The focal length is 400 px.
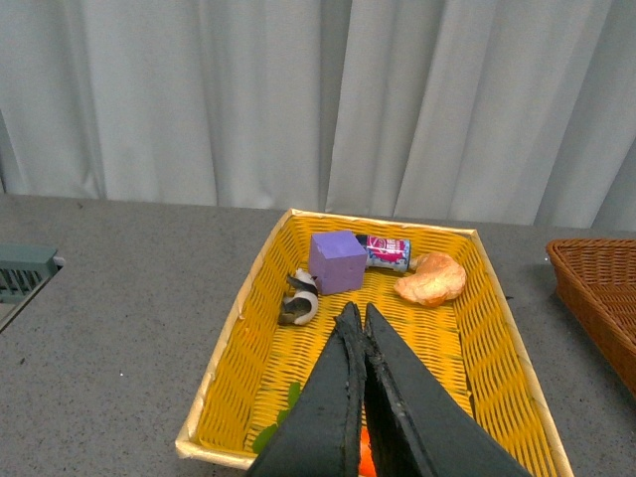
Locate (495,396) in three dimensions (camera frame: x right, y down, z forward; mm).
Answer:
(171, 145, 378)

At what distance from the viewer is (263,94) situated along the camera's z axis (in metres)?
0.619

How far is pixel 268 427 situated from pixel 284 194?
0.470 m

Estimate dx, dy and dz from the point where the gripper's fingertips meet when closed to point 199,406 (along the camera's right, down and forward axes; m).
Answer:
(-0.102, 0.107, 0.203)

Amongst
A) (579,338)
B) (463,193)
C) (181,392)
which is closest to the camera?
(181,392)

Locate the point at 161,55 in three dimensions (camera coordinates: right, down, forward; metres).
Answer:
(-0.232, -0.282, 0.584)

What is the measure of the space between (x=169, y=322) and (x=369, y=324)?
0.442m

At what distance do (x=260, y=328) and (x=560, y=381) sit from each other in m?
0.337

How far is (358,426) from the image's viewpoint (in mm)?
65

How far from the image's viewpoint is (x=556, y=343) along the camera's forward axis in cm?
48.5

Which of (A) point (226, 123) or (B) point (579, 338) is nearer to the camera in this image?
(B) point (579, 338)

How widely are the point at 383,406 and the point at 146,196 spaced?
72.9 centimetres

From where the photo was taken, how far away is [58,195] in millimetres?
729

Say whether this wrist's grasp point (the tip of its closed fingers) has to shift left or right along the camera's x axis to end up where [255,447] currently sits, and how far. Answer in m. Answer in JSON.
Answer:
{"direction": "left", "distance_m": 0.057}

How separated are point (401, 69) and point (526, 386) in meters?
0.466

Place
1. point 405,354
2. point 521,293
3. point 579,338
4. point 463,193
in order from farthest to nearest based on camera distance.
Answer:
point 463,193 → point 521,293 → point 579,338 → point 405,354

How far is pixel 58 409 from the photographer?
0.375 metres

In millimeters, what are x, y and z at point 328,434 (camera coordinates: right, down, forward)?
(2, 29, 60)

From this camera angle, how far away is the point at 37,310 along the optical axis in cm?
48.7

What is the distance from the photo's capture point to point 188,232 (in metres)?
0.651

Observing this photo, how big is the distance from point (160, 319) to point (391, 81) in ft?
1.551

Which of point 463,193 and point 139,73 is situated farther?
point 463,193

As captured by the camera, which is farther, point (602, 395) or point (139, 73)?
point (139, 73)

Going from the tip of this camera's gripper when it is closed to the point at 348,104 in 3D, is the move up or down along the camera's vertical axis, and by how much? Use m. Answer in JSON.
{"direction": "up", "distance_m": 0.229}

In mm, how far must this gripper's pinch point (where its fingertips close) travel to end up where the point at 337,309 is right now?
409

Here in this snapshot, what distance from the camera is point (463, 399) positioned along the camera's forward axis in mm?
402

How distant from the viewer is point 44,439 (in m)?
0.350
